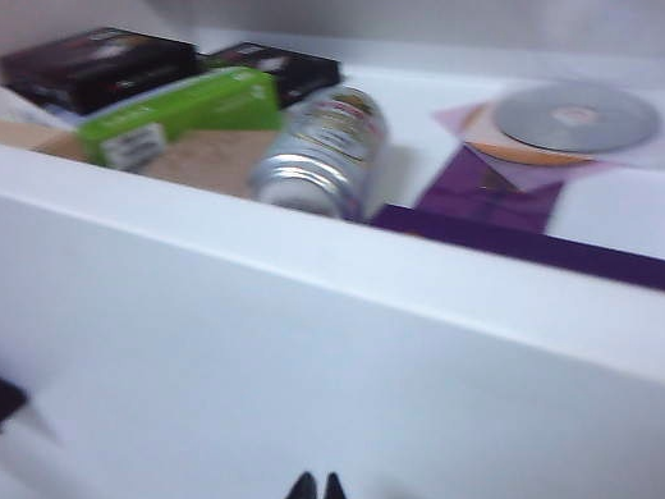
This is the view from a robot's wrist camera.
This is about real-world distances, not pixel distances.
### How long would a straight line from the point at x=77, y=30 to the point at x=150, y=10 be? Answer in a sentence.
The distance is about 0.084 m.

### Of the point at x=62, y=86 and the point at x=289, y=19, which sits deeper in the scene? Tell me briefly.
Probably the point at x=289, y=19.

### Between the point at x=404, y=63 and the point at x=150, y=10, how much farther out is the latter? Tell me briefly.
Around 0.102 m, I think.

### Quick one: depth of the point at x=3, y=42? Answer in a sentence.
It's about 0.495 m away.

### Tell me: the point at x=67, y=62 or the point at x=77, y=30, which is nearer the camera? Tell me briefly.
The point at x=67, y=62, I think.

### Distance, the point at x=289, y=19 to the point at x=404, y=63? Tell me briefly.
Roughly 0.119 m.

